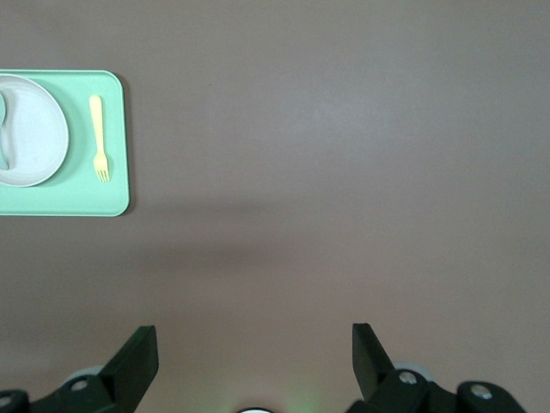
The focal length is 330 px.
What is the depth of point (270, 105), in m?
0.601
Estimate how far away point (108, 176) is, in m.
0.627
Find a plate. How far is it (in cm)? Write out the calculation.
Location: (35, 130)
Opposite edges: (34, 82), (34, 185)
Span in pixels = 185 − 82 = 103 px
Actual span ≈ 18.8 cm
Depth = focal length × actual span / span in pixels = 330 × 18.8 / 103 = 60.2 cm
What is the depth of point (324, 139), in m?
0.609
